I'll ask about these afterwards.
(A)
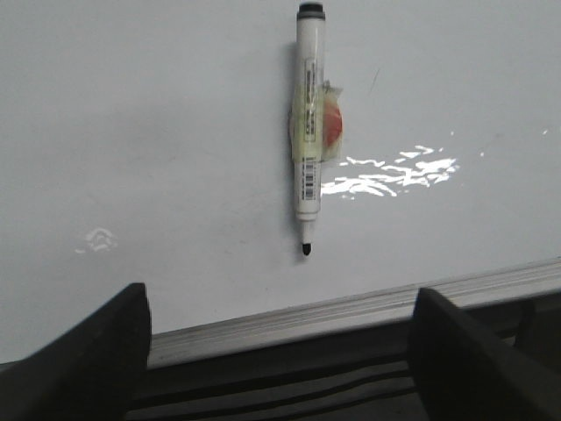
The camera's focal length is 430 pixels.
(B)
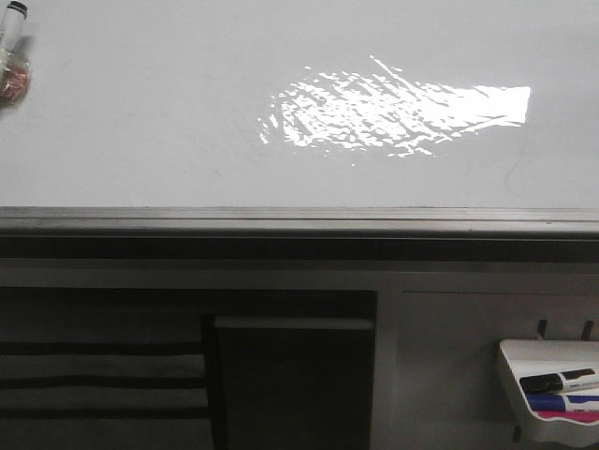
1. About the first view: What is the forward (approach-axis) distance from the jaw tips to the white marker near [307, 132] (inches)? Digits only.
5.2
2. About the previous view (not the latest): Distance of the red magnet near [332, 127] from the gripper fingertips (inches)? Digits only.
5.8
